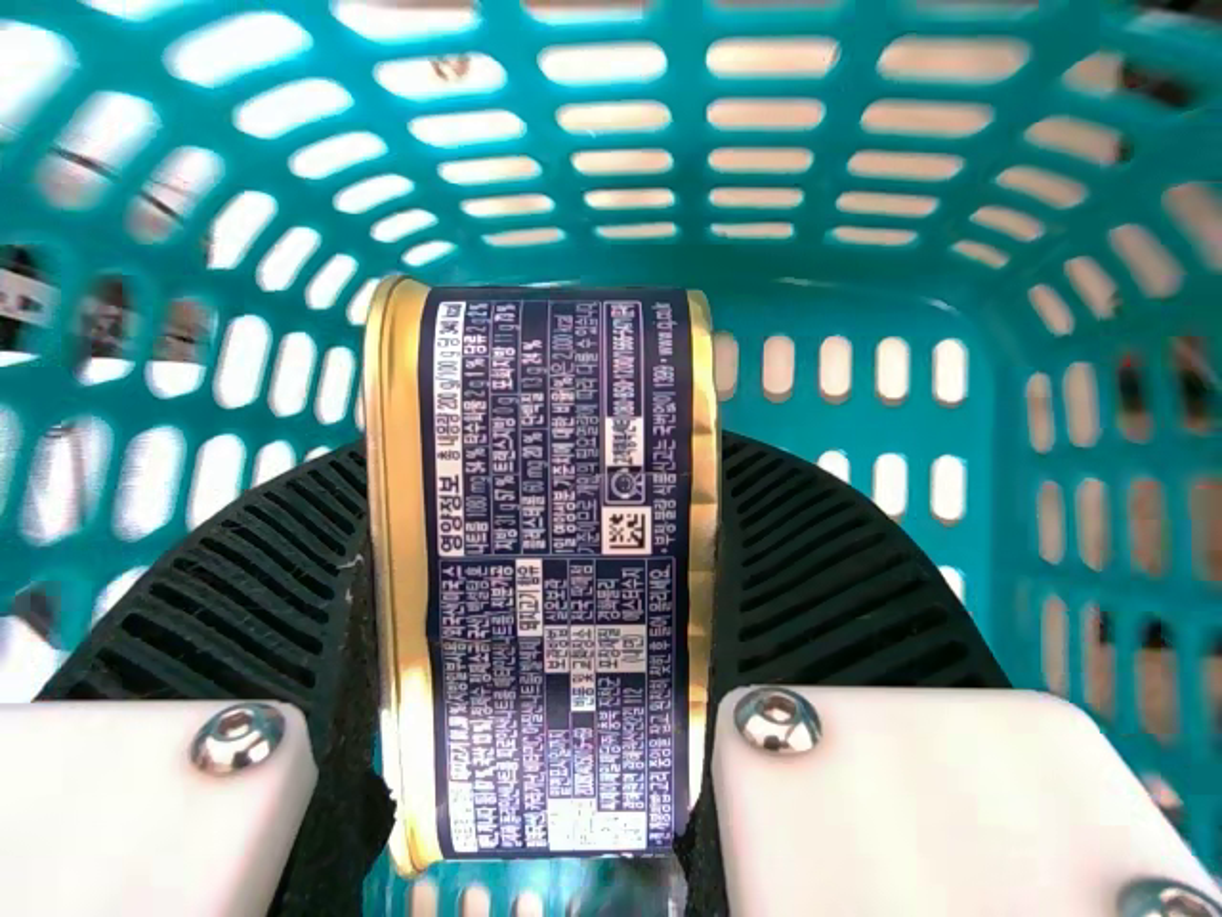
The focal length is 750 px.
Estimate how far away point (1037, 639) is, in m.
0.205
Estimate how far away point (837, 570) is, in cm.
9.8
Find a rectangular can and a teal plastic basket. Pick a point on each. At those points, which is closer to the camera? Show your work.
Rectangular can: pixel (541, 421), depth ≈ 10.4 cm
Teal plastic basket: pixel (940, 211), depth ≈ 19.1 cm
Comparison: 10.4 < 19.1
Answer: rectangular can
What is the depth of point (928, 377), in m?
0.230
